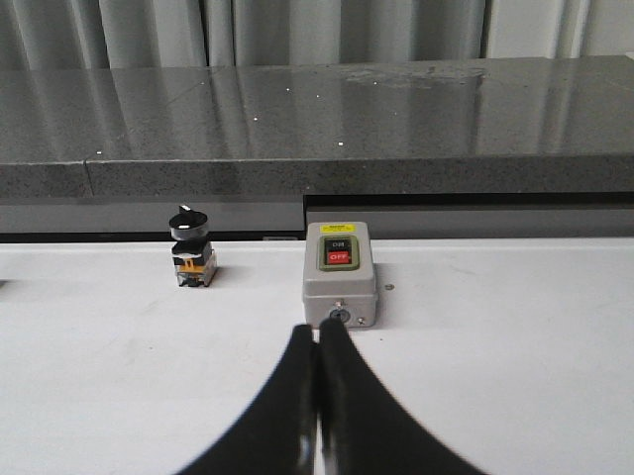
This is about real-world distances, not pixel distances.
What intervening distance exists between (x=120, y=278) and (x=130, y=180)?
4.05 inches

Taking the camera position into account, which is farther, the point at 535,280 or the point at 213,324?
the point at 535,280

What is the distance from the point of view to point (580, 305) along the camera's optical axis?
0.417 metres

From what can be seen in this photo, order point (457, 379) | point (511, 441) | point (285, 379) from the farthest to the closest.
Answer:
point (457, 379) → point (511, 441) → point (285, 379)

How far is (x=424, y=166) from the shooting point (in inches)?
18.96

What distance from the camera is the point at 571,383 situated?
34.0 cm

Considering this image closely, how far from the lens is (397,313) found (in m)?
0.415

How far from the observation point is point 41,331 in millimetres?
411

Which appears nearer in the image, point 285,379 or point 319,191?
point 285,379

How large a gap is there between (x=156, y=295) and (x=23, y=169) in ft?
0.672

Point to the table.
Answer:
(515, 396)

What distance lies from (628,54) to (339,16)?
1.941ft

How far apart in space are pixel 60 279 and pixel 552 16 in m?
0.999

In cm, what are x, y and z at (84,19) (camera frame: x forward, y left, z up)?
(104.0, 48.4, 43.7)

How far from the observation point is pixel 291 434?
6.9 cm

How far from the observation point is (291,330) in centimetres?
40.2

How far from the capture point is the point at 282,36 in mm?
1088

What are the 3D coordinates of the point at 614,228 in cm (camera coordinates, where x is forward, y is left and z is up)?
(51.4, -31.4, -0.2)
